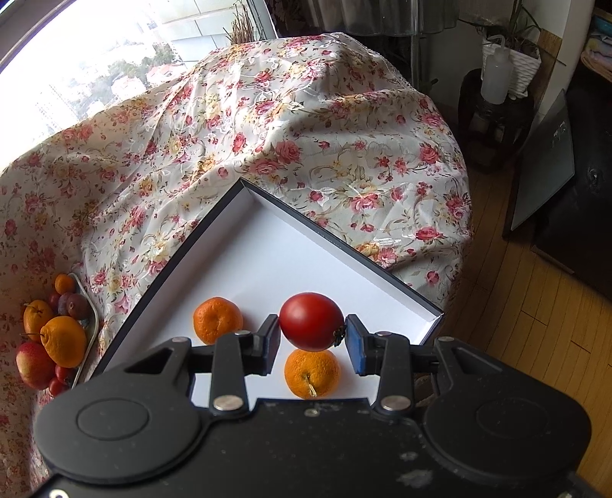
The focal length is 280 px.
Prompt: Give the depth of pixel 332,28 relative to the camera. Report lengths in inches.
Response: I'd say 15.2 in.

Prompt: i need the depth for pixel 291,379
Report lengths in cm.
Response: It's roughly 19.4 cm from the lens.

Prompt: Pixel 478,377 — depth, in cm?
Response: Pixel 478,377 sits about 6.0 cm away.

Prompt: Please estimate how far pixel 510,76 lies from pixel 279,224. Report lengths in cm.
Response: I'd say 55.7 cm.

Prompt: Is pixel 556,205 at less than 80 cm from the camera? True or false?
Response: true

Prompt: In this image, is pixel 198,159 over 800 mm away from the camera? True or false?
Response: false

